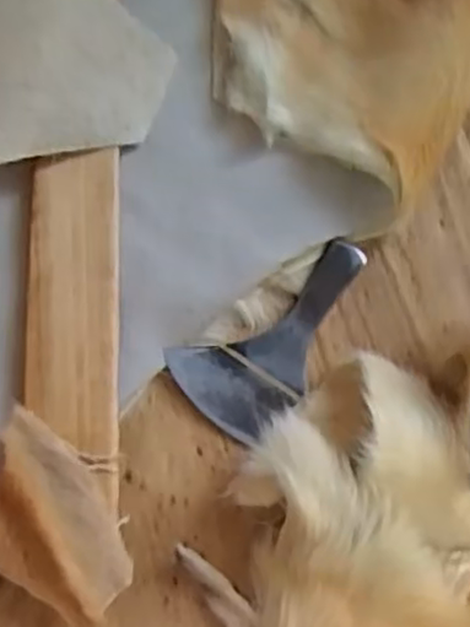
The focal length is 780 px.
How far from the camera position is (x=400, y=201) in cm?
46.1

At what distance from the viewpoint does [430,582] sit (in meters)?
0.395

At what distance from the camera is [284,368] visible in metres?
0.444

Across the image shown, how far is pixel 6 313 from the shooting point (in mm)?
442

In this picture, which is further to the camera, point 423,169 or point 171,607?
point 423,169

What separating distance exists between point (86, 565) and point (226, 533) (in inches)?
3.01

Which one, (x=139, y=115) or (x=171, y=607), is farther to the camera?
(x=139, y=115)

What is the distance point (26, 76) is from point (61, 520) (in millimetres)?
259

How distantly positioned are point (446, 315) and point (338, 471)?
0.121m

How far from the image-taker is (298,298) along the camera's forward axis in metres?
0.462

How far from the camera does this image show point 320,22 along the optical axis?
1.630ft

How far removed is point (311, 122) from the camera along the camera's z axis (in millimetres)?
463

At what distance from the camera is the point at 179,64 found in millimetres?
494

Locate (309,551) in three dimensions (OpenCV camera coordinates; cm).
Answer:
(3.7, 11.9, 38.5)

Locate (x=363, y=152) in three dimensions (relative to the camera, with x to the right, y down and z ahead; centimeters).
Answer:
(7.3, -9.1, 45.2)

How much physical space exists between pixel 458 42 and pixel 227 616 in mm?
334

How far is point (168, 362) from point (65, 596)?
0.137 meters

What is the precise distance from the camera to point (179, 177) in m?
0.472

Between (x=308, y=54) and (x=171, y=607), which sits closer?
(x=171, y=607)

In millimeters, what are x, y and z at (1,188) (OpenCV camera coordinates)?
(-134, -71, 444)

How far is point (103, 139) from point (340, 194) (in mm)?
145
